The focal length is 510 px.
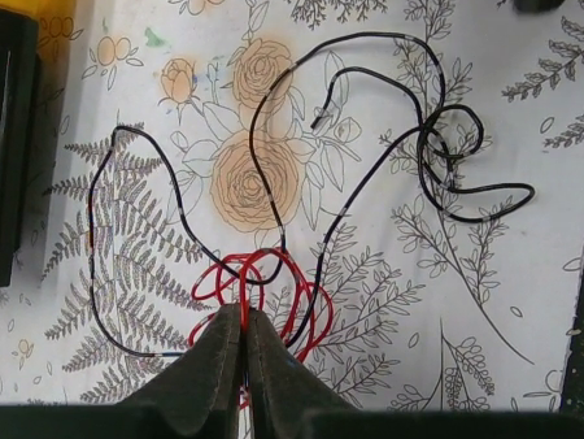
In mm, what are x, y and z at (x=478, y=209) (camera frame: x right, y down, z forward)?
(60, -3, 169)

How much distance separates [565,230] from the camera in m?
0.159

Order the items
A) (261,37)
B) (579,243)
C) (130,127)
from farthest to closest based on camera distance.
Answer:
(130,127) > (261,37) > (579,243)

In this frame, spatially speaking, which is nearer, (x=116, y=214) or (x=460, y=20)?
(x=460, y=20)

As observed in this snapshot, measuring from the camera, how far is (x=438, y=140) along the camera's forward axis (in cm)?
17.4

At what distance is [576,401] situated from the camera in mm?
171

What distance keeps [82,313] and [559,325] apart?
0.200 meters

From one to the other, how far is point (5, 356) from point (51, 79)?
149 millimetres

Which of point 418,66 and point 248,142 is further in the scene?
point 248,142

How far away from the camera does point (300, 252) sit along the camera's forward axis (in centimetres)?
19.3

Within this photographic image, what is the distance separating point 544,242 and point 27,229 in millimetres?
232

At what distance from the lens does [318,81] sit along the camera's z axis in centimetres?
19.1

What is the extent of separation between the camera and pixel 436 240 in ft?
0.571

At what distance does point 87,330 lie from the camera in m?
0.236

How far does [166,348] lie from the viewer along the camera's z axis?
0.217 metres

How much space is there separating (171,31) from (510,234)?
155 millimetres

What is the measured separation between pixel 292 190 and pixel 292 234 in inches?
0.66

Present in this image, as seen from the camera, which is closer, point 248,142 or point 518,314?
point 518,314

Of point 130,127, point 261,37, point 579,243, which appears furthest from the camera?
point 130,127

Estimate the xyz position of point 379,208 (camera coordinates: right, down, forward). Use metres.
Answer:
(0.030, -0.004, 0.182)

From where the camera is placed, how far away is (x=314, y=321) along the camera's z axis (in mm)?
190

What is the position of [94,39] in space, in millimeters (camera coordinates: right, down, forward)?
(-92, -83, 235)

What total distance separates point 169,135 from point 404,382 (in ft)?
0.448
